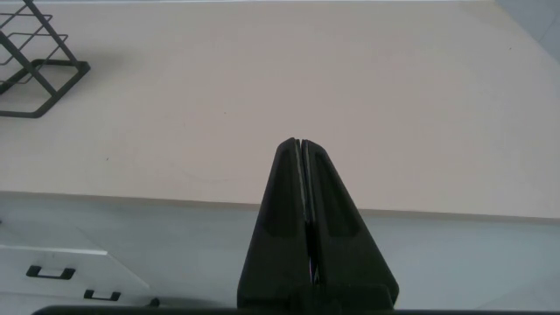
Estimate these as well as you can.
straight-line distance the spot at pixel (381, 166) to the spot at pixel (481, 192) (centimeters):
11.3
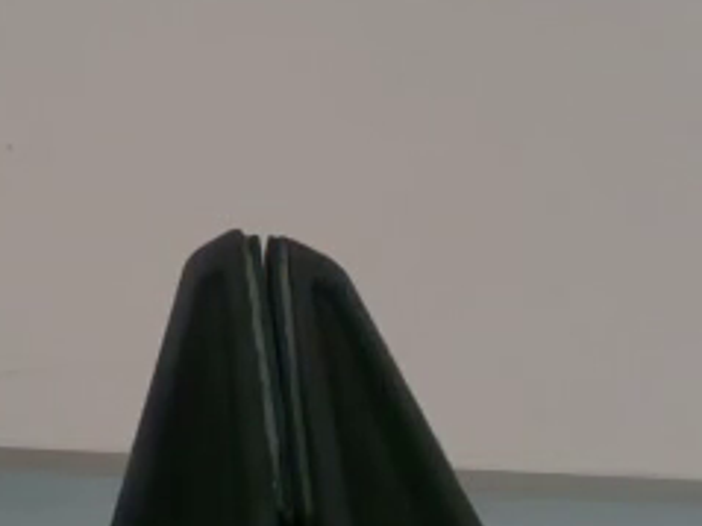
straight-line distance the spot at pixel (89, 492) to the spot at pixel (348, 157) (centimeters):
18.2
